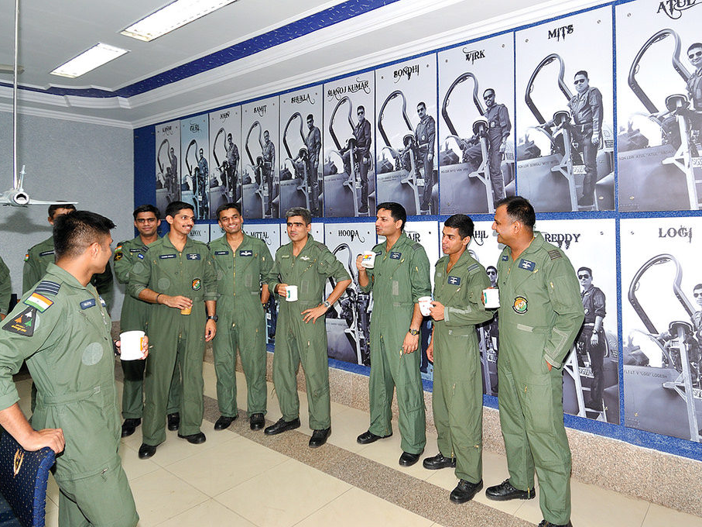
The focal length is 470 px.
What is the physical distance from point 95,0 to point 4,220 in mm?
3547

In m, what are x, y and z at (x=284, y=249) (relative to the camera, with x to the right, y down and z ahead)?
(-0.54, -0.11, 3.76)

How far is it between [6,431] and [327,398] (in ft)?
7.51

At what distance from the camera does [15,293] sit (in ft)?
18.3

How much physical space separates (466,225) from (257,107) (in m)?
3.04

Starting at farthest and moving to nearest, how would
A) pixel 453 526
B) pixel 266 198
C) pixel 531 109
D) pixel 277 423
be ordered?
1. pixel 266 198
2. pixel 277 423
3. pixel 531 109
4. pixel 453 526

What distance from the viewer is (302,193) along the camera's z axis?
4.62 meters

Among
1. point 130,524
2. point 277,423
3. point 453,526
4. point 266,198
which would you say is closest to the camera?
point 130,524

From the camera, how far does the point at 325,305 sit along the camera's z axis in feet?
11.5

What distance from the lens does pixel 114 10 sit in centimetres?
337

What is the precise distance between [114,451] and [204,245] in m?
2.03

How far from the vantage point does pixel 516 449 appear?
2658 millimetres

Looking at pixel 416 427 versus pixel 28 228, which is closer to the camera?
pixel 416 427

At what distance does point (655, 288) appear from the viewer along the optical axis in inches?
105

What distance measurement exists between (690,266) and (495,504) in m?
1.71

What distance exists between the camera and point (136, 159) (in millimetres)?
6561

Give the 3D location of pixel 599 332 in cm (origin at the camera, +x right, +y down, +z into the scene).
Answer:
(152, 42, 288)

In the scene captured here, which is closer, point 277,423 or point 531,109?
point 531,109

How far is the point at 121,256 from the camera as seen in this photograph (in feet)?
12.3

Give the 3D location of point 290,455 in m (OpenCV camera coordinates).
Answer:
(-0.43, 1.35, 3.30)

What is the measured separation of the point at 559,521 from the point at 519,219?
1.54 m

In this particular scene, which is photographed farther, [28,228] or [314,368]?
[28,228]

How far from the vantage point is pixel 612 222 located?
2.82 meters
